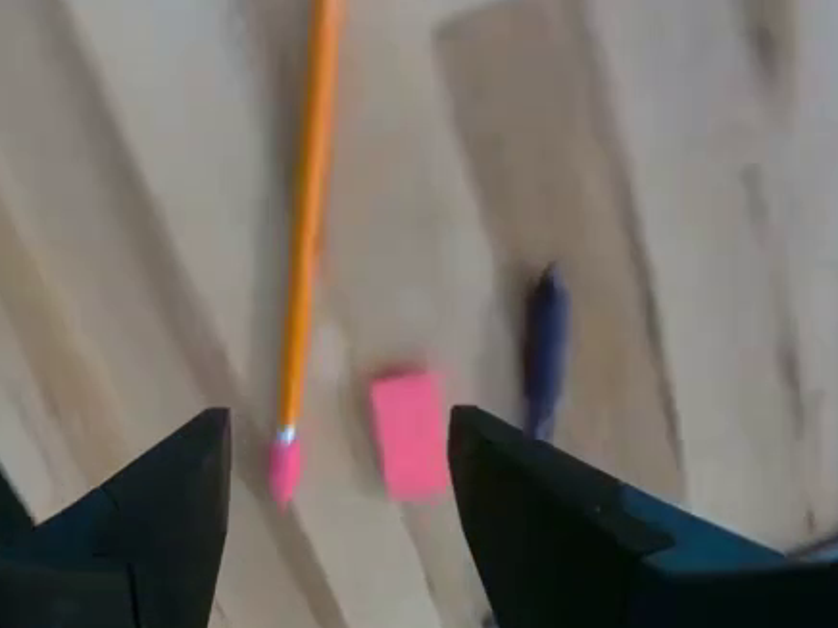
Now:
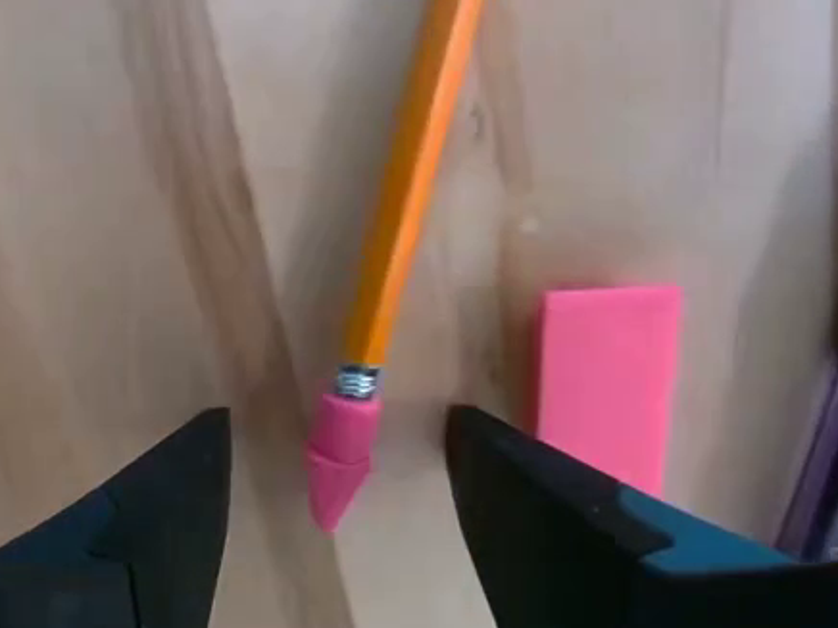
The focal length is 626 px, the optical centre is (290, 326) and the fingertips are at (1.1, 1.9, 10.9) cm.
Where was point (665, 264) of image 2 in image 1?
[431, 357]
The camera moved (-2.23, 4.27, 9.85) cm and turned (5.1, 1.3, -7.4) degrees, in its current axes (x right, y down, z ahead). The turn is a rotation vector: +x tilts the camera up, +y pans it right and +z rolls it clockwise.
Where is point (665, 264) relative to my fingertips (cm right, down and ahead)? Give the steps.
In image 1: (431, 357)
Lens distortion: small
Without the rotation = (431, 357) rotated by (-5.1, -1.3, 7.4) degrees = (409, 430)
Shift in x = 409 − 665 = -256 px
Pixels from centre = 409 − 290 = 119 px
Depth = (focal length × move right − pixels from centre × move ahead) / shift = (626 × (-2.23) − 119 × 9.85) / (-256) = (-1395.98 − 1172.15) / (-256) = -2568.13 / (-256) = 10.0 cm
Right of the camera = (x − centre x) × depth / focal length = (665 − 290) × 10.0 / 626 = 6.0 cm
Down from the camera = (y − centre y) × depth / focal length = (264 − 326) × 10.0 / 626 = -1.0 cm
From the fingertips = (right, down, depth) − fingertips = (6.0, -1.0, 10.0) − (1.1, 1.9, 10.9) = (4.9, -2.9, -0.9) cm
Between the fingers? no
